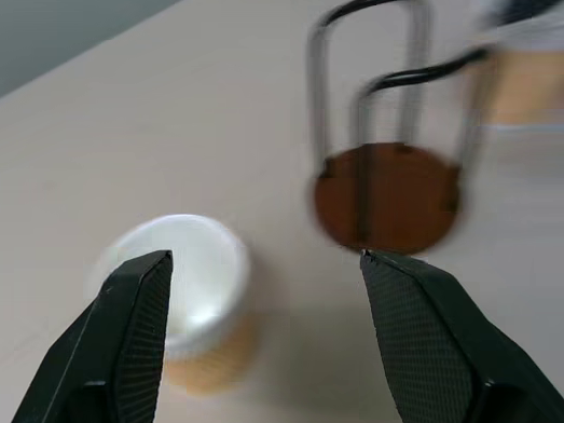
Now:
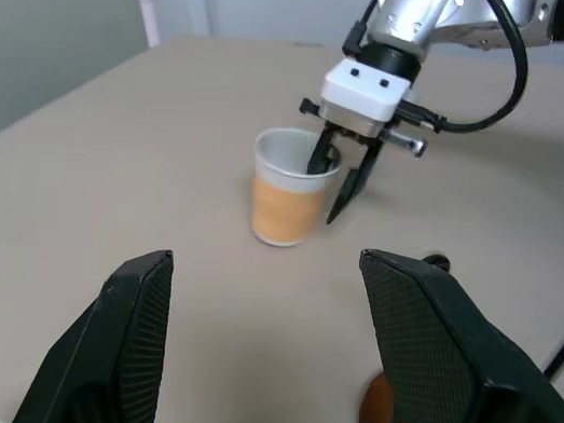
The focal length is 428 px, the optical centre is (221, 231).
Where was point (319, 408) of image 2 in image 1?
[544, 309]
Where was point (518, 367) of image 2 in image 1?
on the gripper
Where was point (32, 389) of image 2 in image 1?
on the gripper
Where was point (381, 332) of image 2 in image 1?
on the gripper
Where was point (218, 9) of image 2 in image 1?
out of view
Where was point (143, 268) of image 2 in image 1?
on the gripper
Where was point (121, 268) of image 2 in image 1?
on the gripper
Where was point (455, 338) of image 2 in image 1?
on the gripper
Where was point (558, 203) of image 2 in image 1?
out of view
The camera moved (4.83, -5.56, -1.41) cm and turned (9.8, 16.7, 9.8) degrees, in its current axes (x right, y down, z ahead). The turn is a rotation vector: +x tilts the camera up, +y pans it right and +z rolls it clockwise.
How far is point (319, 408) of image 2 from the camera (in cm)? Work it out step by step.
Same point in image 1: (544, 309)
Lens distortion: too large to triangulate
Estimated depth ≈ 27.6 cm
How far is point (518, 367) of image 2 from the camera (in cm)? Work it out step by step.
Same point in image 1: it moves with the camera, so can't triangulate
Estimated depth ≈ 6.1 cm
